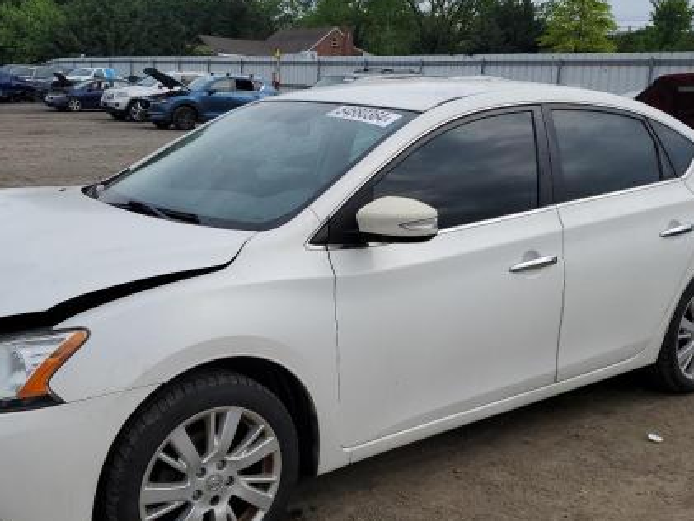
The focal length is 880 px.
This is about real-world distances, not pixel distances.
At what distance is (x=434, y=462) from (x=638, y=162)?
6.08 feet

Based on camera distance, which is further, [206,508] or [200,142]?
[200,142]

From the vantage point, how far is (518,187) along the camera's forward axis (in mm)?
3928

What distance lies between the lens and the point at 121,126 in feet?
90.2

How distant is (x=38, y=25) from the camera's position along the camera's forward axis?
6349 cm

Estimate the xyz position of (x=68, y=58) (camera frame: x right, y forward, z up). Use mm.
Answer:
(-17920, 56829, 12962)

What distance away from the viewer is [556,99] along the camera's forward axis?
13.9ft

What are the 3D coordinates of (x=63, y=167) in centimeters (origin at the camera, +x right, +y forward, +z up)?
(-492, 1524, 161)

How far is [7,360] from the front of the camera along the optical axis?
103 inches

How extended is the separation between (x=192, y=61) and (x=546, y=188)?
43419 millimetres

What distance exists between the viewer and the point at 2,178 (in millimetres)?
13595

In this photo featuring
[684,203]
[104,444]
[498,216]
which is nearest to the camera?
[104,444]

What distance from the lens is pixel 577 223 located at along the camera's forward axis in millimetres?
4039

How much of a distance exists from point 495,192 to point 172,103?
2215cm

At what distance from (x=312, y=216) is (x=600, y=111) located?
1.91m

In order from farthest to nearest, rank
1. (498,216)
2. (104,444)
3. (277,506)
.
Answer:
1. (498,216)
2. (277,506)
3. (104,444)

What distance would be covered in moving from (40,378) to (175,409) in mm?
442

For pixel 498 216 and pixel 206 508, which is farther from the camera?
pixel 498 216

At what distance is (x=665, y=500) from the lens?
12.3ft

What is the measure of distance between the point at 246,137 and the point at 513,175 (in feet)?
3.96

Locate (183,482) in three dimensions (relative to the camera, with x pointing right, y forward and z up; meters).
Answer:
(-0.54, 2.89, -0.74)

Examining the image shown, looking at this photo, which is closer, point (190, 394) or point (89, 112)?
point (190, 394)

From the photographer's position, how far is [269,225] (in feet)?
10.7
